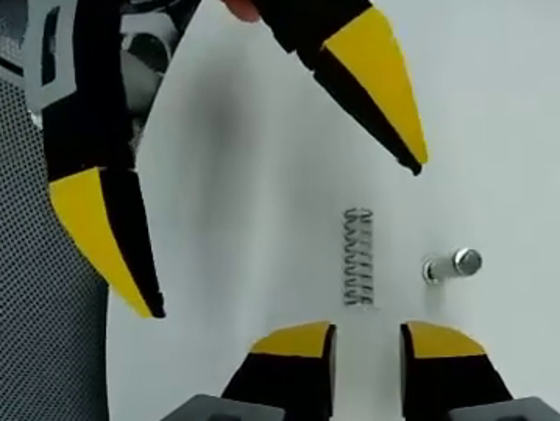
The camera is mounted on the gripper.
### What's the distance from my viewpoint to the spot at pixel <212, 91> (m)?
Roughly 0.234 m

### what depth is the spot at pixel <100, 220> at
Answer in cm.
Roughly 8.6 cm

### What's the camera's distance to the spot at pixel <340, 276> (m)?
Roughly 0.175 m

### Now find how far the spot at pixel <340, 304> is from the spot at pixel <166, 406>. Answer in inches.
Roughly 5.2 in

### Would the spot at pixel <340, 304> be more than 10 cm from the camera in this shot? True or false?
True

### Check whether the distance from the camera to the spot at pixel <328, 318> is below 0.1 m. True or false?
False

